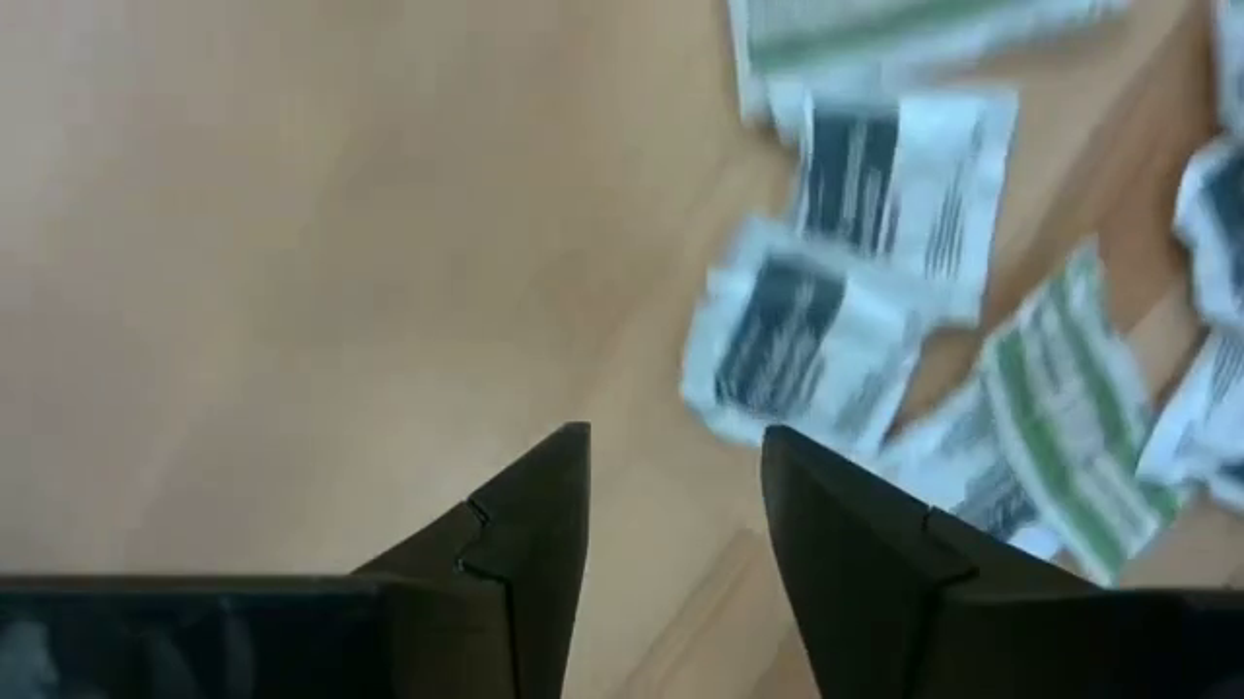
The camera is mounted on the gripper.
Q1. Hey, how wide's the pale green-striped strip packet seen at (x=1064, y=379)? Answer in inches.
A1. 1.6 in wide.

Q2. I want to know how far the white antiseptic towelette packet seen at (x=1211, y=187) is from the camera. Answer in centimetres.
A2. Its depth is about 14.4 cm.

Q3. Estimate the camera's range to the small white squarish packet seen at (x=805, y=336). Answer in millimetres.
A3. Roughly 147 mm.

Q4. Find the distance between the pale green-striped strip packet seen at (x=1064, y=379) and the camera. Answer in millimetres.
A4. Roughly 154 mm.

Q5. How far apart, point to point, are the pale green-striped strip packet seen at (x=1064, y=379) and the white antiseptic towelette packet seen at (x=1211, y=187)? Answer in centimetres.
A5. Roughly 5.3 cm in a straight line.

